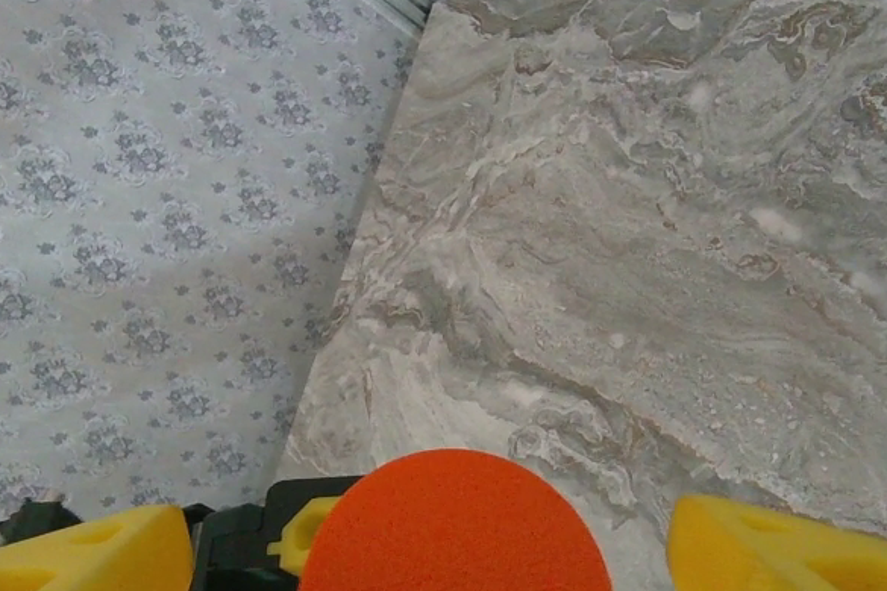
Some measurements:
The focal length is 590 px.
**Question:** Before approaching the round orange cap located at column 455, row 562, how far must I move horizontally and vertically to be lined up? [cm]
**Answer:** right: 0.4 centimeters, down: 0.6 centimeters

